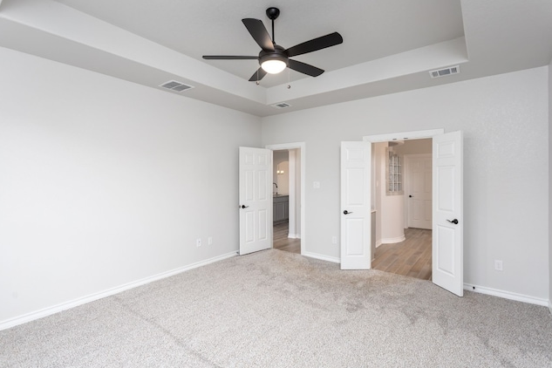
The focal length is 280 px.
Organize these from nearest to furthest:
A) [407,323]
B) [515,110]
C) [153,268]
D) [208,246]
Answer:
[407,323], [515,110], [153,268], [208,246]

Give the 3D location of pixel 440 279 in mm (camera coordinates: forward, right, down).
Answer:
(3650, 2115, 1226)

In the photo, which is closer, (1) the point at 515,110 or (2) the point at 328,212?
(1) the point at 515,110

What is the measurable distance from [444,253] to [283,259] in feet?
7.98

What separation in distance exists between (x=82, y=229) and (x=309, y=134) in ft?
12.0

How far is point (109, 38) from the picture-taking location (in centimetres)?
290

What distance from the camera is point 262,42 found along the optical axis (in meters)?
2.31

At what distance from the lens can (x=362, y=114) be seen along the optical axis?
4.51m

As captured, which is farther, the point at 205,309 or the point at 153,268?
the point at 153,268

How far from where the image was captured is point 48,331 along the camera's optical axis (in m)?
2.67

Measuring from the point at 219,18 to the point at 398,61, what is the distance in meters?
2.22

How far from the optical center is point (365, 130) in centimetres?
449

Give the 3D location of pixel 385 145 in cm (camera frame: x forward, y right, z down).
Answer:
(594, 228, -81)

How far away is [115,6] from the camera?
2606 millimetres

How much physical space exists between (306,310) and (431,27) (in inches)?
127

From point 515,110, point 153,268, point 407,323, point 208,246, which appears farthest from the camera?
point 208,246

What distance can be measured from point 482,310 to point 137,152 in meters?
4.51

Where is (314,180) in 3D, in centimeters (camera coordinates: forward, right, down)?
(506, 68, -5)

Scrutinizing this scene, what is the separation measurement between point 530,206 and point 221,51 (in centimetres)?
406

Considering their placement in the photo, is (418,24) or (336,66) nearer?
(418,24)

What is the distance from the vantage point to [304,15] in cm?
271

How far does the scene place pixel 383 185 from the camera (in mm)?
5933

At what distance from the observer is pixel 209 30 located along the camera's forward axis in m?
3.00
